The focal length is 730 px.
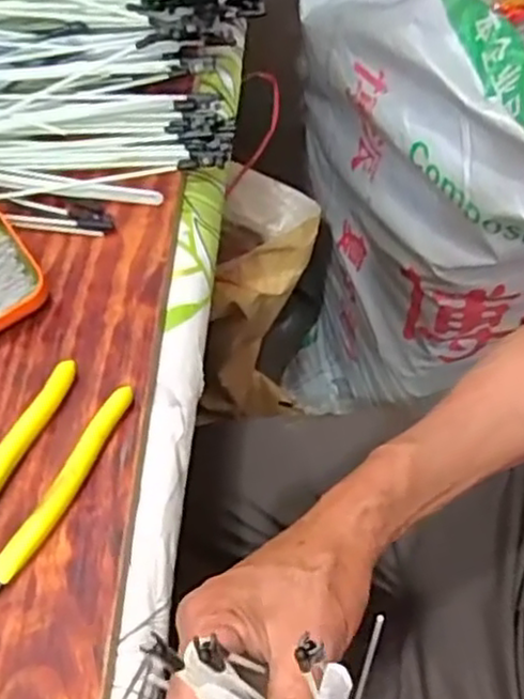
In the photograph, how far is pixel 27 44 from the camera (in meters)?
0.495

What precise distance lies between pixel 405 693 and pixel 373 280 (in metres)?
0.482

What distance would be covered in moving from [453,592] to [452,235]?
0.321m

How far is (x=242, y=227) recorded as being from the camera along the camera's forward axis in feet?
2.476

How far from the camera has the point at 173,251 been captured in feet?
1.524

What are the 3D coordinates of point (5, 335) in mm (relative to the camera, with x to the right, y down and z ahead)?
(-144, -6, 441)

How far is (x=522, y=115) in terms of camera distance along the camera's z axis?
1.923ft

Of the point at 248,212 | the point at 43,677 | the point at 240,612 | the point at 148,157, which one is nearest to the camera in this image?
the point at 240,612

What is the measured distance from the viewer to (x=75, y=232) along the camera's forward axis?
0.474m

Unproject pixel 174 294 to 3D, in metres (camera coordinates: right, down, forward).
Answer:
(-0.051, -0.031, 0.464)

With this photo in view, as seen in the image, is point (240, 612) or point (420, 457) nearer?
point (240, 612)

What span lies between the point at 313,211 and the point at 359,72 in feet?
0.422

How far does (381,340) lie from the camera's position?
0.865 meters

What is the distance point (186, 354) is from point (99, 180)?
0.121 meters

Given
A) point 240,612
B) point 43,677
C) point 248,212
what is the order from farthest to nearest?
point 248,212 > point 43,677 > point 240,612

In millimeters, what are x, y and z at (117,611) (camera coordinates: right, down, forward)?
(-72, 132, 362)

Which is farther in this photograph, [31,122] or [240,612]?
[31,122]

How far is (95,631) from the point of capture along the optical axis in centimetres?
35.7

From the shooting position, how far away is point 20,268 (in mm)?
462

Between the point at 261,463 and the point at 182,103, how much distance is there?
11.30 inches

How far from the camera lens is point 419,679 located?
0.481 meters

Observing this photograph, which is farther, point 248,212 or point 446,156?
point 248,212

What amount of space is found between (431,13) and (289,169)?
548mm
